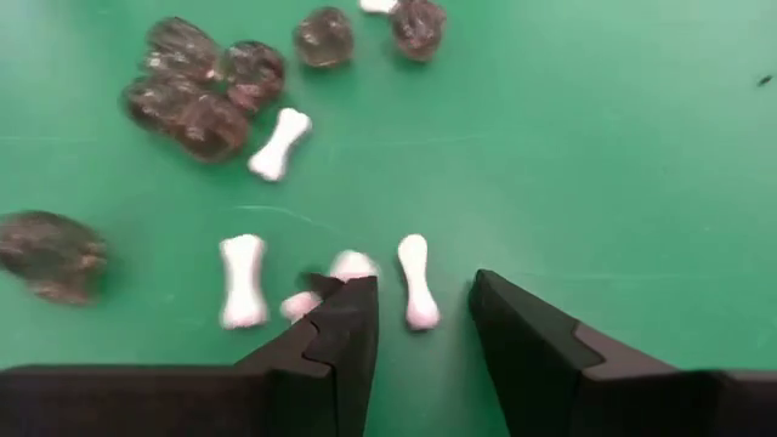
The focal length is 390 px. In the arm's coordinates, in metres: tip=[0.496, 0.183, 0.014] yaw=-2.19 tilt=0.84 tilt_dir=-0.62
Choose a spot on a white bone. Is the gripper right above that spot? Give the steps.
White bone: at (415, 282)
Where the gripper would land: (430, 287)
Error right in the image: about -0.004 m
Error up in the image: about 0.001 m
Image right, in the arm's axes = (cos(yaw), sin(yaw)) = (cos(-2.19), sin(-2.19)) = (-0.580, -0.814)
Image up, in the arm's axes = (-sin(yaw), cos(yaw)) = (0.814, -0.580)
Move = error right * image right + error up * image up = -0.004 * (-0.580, -0.814) + 0.001 * (0.814, -0.580) = (0.003, 0.003) m
Goal = tip + move = (0.496, 0.183) + (0.003, 0.003) = (0.499, 0.186) m
Distance to move = sqrt(0.003^2 + 0.003^2) = 0.004 m
Lined up (within 0.02 m)? 0.004 < 0.02, so yes
